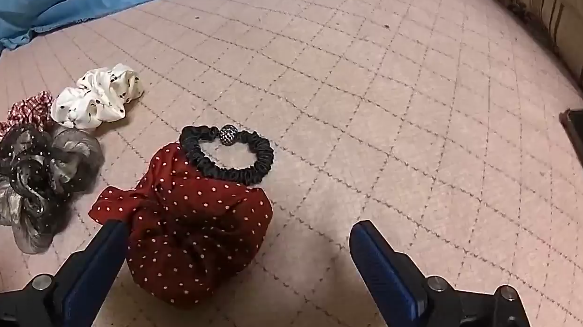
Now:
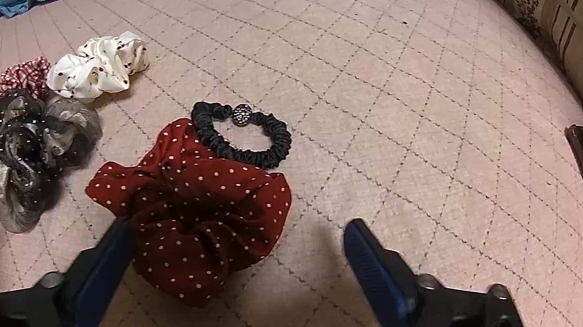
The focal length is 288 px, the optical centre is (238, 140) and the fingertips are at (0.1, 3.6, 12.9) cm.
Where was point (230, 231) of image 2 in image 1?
[215, 243]
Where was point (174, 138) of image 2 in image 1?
[164, 162]
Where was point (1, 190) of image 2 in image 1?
[16, 216]
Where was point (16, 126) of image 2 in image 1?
[25, 159]
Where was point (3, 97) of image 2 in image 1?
[11, 132]
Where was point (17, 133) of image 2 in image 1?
[26, 165]
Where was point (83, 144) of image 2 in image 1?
[86, 171]
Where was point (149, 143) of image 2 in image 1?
[145, 167]
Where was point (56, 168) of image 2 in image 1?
[64, 194]
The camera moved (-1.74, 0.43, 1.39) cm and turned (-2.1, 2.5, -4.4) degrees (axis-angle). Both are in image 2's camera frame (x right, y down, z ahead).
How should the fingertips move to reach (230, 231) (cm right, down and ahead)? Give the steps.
Match in image 1: (215, 243)
Lens distortion: small
With the camera's turn undone = (215, 243) rotated by (2.1, -2.5, 4.4) degrees = (195, 229)
Disparity in x = 195 - 230 = -35 px
Pixels from centre = 195 - 238 = -43 px
Depth = (focal length · move right - pixels from centre · move ahead) / disparity = (288 · (-1.74) - (-43) · 1.39) / (-35) = (-501.12 - (-59.77)) / (-35) = -441.35 / (-35) = 12.6 cm
Right of the camera = (x - centre x) · depth / focal length = (230 - 238) · 12.6 / 288 = -0.3 cm
Down from the camera = (y - centre y) · depth / focal length = (231 - 140) · 12.6 / 288 = 4.0 cm
From the fingertips = (right, down, depth) - fingertips = (-0.3, 4.0, 12.6) - (0.1, 3.6, 12.9) = (-0.4, 0.4, -0.3) cm
Would closing now pinch that exact spot? yes
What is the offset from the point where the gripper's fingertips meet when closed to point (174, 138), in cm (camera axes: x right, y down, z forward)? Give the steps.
Match in image 1: (164, 162)
Lens distortion: small
With the camera's turn undone = (164, 162) rotated by (2.1, -2.5, 4.4) degrees = (150, 145)
Disparity in x = 150 - 174 = -24 px
Pixels from centre = 150 - 238 = -88 px
Depth = (focal length · move right - pixels from centre · move ahead) / disparity = (288 · (-1.74) - (-88) · 1.39) / (-24) = (-501.12 - (-122.32)) / (-24) = -378.8 / (-24) = 15.8 cm
Right of the camera = (x - centre x) · depth / focal length = (174 - 238) · 15.8 / 288 = -3.5 cm
Down from the camera = (y - centre y) · depth / focal length = (138 - 140) · 15.8 / 288 = -0.1 cm
From the fingertips = (right, down, depth) - fingertips = (-3.5, -0.1, 15.8) - (0.1, 3.6, 12.9) = (-3.6, -3.7, 2.9) cm
Would closing now pinch that exact spot? no
